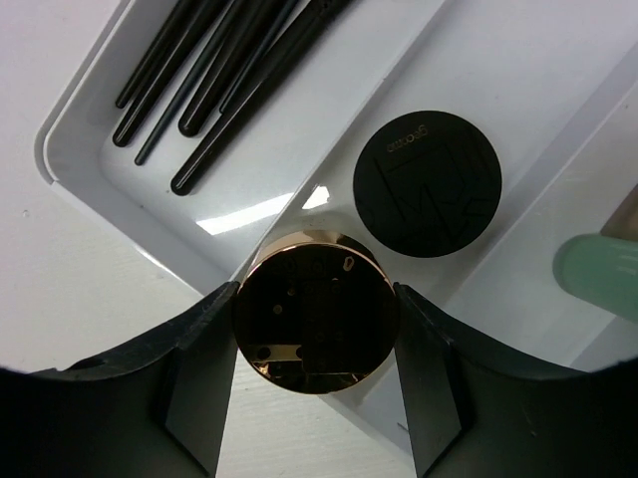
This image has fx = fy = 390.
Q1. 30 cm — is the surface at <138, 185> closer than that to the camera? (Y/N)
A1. Y

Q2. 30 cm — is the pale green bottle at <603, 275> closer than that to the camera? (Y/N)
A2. Y

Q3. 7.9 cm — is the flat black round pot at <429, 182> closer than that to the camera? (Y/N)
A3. N

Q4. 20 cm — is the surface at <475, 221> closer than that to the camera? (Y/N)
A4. Y

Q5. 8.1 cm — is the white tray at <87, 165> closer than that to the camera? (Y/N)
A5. N

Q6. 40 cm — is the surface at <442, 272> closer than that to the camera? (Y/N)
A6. Y

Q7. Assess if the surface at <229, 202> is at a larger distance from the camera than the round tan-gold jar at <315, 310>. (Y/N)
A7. Y

